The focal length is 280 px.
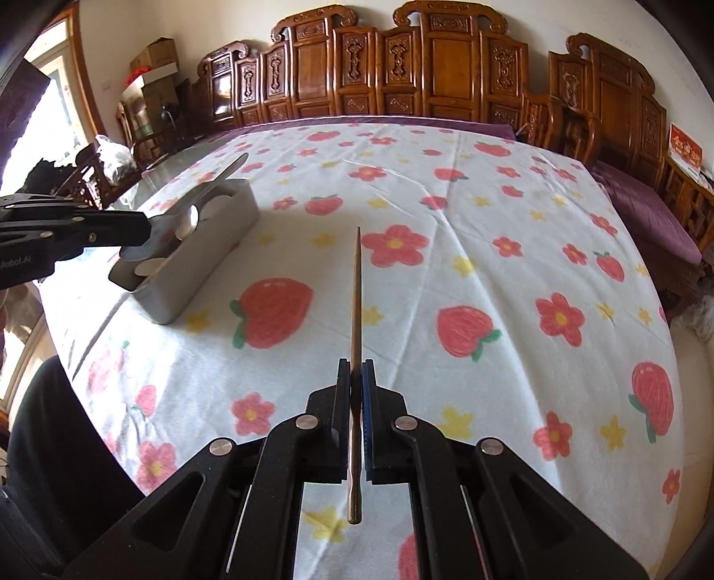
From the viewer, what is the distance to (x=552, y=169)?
39.3cm

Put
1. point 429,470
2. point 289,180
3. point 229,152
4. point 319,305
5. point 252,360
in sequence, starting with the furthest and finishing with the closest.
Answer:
point 229,152, point 289,180, point 319,305, point 252,360, point 429,470

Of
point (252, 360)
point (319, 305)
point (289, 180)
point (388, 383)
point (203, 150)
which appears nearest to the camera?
point (388, 383)

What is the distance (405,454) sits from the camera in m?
0.070

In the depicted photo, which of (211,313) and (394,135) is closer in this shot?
(211,313)

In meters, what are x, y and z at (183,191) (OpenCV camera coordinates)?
(-0.385, -0.246, 0.491)

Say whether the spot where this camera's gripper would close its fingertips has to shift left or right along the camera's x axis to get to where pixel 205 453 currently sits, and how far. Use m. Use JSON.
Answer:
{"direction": "left", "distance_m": 0.044}

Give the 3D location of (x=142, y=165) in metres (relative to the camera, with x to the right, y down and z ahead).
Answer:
(-1.400, -0.891, 1.235)

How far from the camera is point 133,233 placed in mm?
117

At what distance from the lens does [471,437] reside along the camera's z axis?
0.152 m

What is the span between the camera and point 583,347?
17.4 centimetres

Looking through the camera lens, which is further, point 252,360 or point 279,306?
point 279,306

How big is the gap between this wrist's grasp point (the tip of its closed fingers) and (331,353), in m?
0.079

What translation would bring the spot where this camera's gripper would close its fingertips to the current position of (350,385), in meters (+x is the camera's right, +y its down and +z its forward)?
(-0.003, -0.004, -0.026)

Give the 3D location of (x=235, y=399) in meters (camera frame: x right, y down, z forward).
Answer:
(-0.091, 0.075, 0.187)

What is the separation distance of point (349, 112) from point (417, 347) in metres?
1.365

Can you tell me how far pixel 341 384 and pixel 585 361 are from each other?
8.26 inches

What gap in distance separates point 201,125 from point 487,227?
212.0 cm

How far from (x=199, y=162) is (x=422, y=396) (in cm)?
81.0

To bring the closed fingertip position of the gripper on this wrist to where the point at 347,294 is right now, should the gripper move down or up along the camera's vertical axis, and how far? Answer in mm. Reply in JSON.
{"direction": "up", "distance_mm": 42}

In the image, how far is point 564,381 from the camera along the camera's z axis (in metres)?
0.161

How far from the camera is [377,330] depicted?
21.4 cm

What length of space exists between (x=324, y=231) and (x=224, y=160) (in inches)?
19.04

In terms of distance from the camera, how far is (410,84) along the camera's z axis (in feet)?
3.110

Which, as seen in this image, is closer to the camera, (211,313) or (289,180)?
(211,313)

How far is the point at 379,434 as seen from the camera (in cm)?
7.7

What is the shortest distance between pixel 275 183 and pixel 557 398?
470 millimetres
